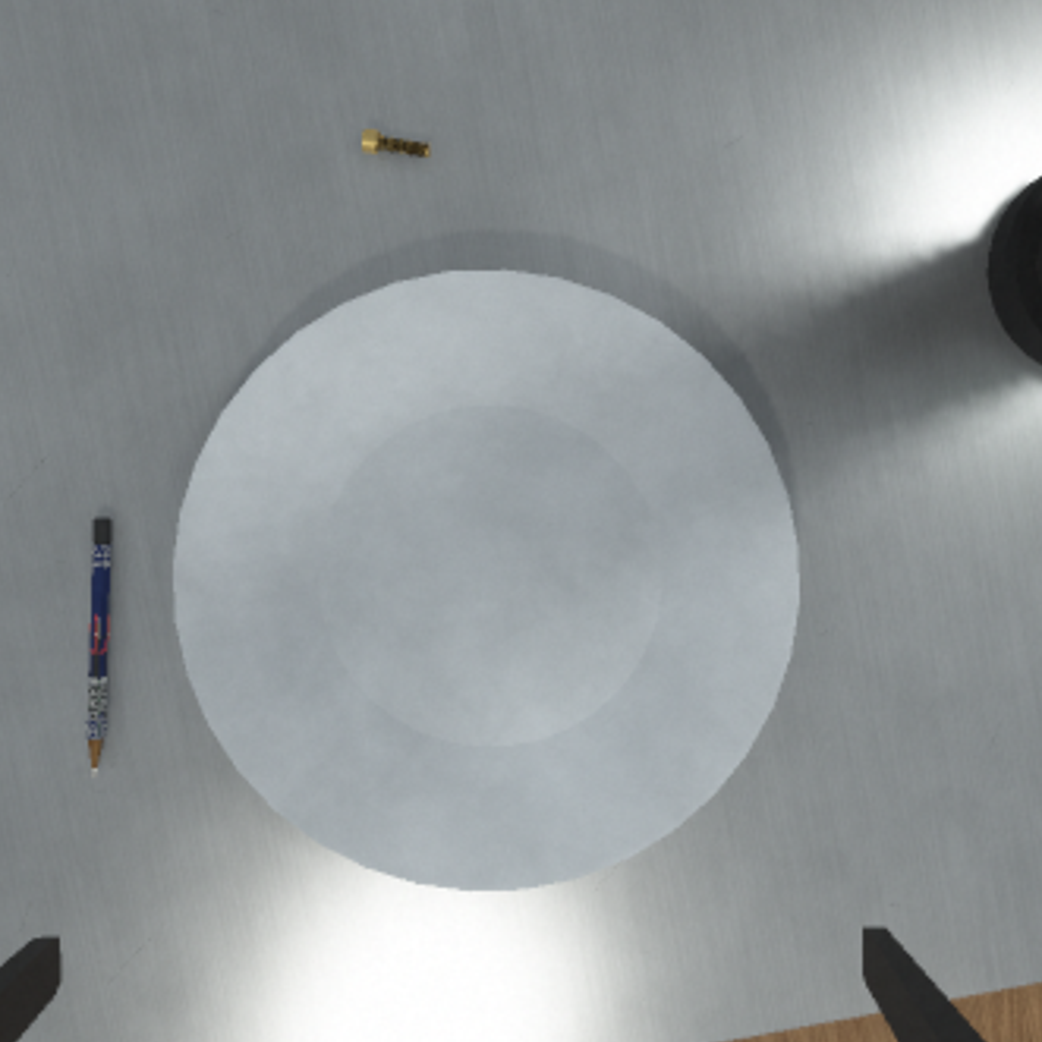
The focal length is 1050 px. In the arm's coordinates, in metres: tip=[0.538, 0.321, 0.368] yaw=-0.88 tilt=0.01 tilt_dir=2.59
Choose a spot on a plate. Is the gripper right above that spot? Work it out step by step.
Plate: at (486, 580)
Spot straight below the gripper: (528, 582)
Offset right in the picture ≈ -0.018 m
Offset up in the picture ≈ 0.000 m
Picture right, in the arm's axes = (cos(yaw), sin(yaw)) = (cos(-0.88), sin(-0.88)) = (0.637, -0.771)
Picture up, in the arm's axes = (-sin(yaw), cos(yaw)) = (0.771, 0.637)
Move = offset right × picture right + offset up × picture up = -0.018 × (0.637, -0.771) + 0.000 × (0.771, 0.637) = (-0.011, 0.014) m
Target = tip + move = (0.538, 0.321) + (-0.011, 0.014) = (0.527, 0.335) m
Distance to move = √((-0.011)² + 0.014²) = 0.018 m
Lined up (within 0.02 m)? 0.018 < 0.02, so yes
